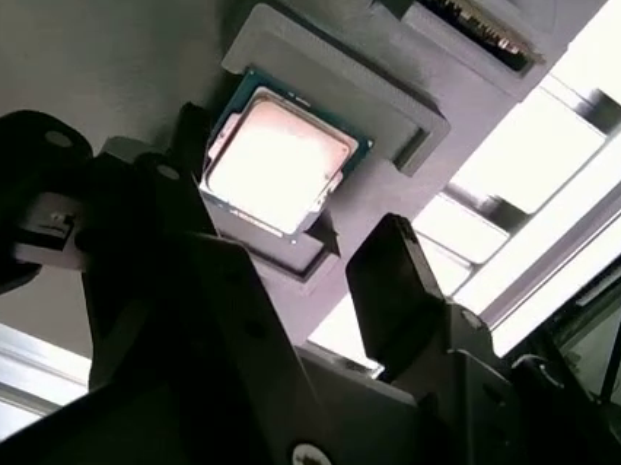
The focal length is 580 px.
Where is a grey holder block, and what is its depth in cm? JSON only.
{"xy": [273, 43], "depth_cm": 13.6}
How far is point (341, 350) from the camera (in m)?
0.21
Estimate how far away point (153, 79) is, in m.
0.15
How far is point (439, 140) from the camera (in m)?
0.15
